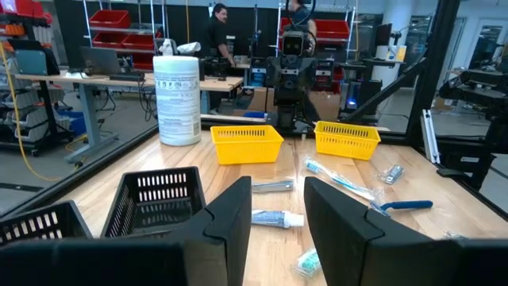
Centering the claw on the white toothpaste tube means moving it 3 centimetres right and 17 centimetres down.
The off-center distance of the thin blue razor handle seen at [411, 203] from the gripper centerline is 25 centimetres right.
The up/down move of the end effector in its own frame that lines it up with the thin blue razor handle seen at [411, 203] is 18 centimetres down.
